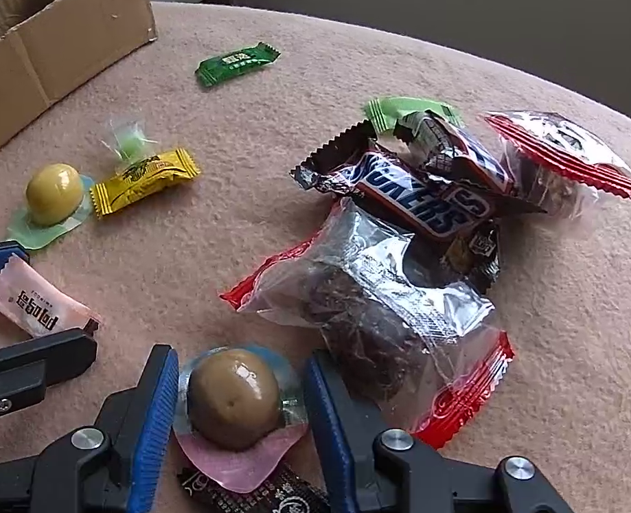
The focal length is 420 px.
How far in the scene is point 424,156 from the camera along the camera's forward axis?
14.0cm

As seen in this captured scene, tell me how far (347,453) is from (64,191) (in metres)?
0.15

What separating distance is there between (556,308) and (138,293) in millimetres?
153

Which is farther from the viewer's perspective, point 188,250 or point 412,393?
point 188,250

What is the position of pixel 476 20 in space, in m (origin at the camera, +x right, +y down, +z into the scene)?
(0.273, -0.364, 0.564)

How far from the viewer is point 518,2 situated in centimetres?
50.5

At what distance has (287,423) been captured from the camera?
0.11 meters

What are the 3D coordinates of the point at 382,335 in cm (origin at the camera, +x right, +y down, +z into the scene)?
(1.7, 2.0, 10.6)

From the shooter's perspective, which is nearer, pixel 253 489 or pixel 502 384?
pixel 253 489

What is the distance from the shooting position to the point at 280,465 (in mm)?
101

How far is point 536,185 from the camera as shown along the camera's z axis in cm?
11.9

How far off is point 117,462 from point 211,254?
93 mm

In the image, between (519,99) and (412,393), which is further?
(519,99)

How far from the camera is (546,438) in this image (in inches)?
4.40

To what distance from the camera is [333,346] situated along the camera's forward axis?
111 mm

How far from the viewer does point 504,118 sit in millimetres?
116

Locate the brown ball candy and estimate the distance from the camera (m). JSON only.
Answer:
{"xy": [233, 400], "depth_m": 0.103}

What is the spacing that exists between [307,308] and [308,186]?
0.184 feet
